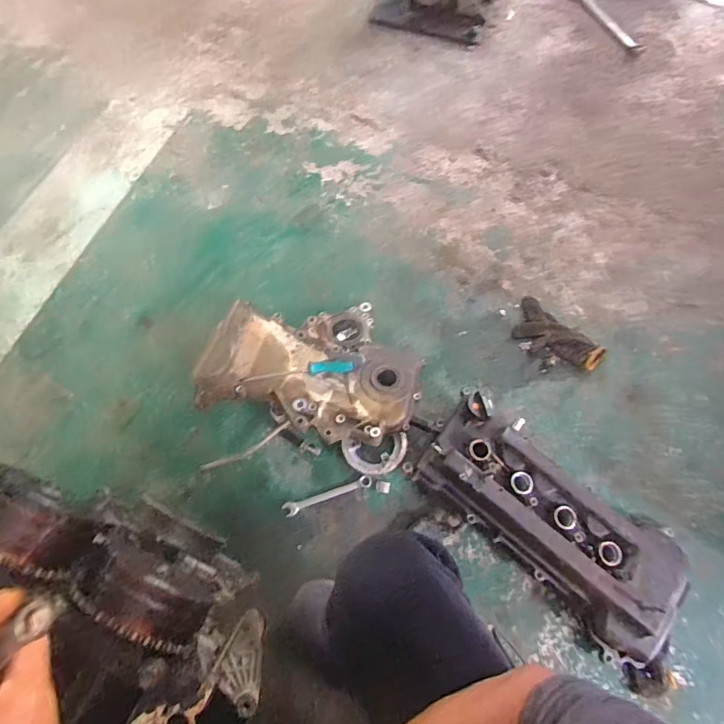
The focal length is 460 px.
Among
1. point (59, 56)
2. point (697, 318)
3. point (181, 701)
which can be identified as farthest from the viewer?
point (59, 56)

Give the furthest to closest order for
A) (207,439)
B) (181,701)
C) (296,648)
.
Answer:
(207,439) → (296,648) → (181,701)

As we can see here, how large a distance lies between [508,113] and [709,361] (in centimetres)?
80.8

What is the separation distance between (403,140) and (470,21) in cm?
56.9

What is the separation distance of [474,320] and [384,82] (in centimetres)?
75.3

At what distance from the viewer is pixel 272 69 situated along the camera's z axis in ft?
4.490

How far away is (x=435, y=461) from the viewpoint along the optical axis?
81.4 cm

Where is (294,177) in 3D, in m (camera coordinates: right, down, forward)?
(-0.165, -0.451, 1.137)

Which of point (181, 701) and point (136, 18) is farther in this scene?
point (136, 18)

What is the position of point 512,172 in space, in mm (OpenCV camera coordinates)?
(394, -495, 1212)

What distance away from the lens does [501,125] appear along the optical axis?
1.284m

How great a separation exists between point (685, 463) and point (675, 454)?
2.4 centimetres

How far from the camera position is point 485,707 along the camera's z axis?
36.1 centimetres

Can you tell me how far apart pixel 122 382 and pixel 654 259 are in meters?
1.195

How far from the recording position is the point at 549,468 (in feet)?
2.671

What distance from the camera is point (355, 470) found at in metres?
0.874

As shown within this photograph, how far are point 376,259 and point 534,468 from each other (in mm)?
568

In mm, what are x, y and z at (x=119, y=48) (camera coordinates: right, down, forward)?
(-704, -912, 1349)

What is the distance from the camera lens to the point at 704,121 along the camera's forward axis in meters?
1.285

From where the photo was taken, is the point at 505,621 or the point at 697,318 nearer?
the point at 505,621

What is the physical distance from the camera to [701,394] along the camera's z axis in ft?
3.225

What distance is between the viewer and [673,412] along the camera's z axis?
0.974 meters

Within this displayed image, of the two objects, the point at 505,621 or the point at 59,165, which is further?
the point at 59,165
